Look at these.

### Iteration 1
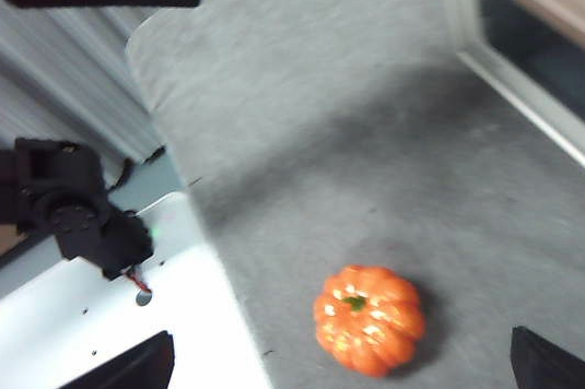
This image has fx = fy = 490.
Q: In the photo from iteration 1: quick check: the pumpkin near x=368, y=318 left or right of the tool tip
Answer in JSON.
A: {"estimate": "right"}

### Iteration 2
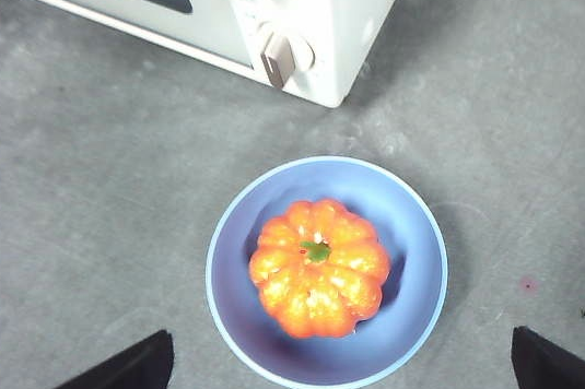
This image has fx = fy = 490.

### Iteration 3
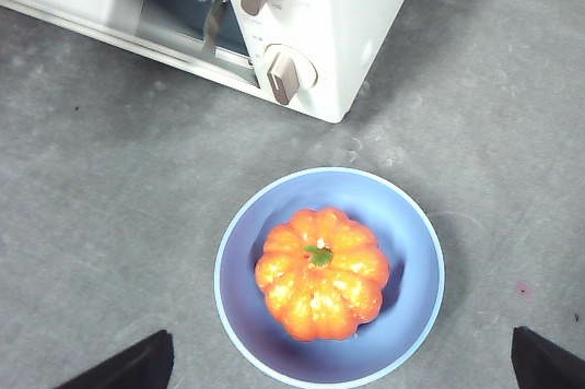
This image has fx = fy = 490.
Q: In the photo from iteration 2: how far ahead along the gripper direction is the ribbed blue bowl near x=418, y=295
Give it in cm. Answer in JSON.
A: {"estimate_cm": 15.8}

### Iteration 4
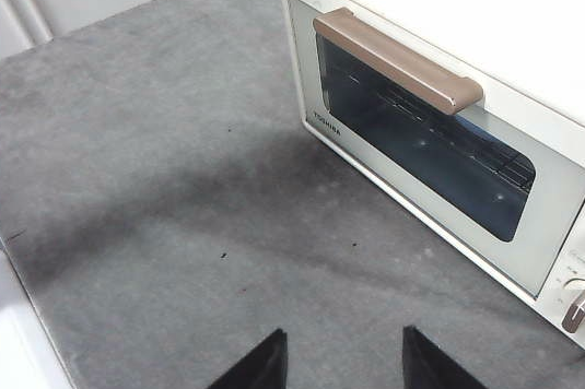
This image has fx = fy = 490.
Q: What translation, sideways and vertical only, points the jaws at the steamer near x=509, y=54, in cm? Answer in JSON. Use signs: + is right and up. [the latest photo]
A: {"right_cm": 9.8, "up_cm": 6.1}
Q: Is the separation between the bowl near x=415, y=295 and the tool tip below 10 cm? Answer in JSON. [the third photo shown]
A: {"estimate": false}
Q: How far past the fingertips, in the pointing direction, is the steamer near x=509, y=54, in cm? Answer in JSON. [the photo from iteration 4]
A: {"estimate_cm": 20.2}
